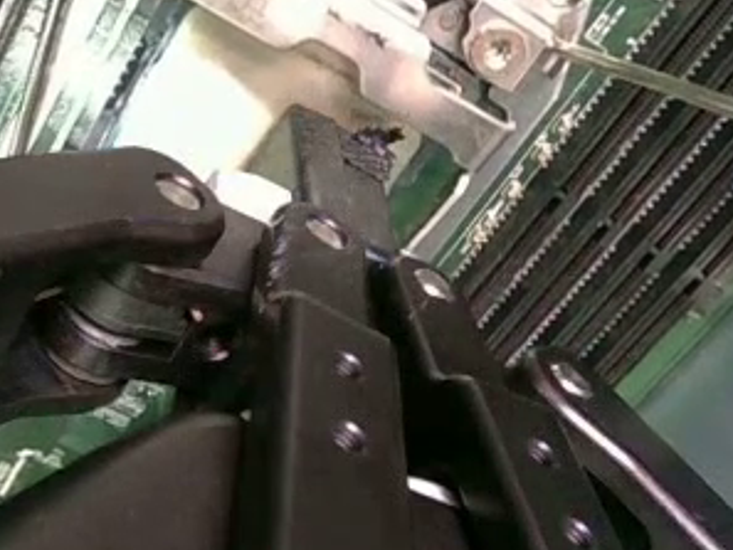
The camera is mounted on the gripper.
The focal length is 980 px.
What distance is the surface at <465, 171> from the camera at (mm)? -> 165
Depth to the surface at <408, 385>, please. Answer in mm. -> 111
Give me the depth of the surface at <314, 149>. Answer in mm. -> 144
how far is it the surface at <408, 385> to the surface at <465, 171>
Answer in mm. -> 63
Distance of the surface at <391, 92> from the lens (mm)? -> 144
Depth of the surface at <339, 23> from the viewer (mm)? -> 138
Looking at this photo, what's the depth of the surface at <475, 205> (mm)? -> 172
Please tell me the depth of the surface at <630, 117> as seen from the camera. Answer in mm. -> 164
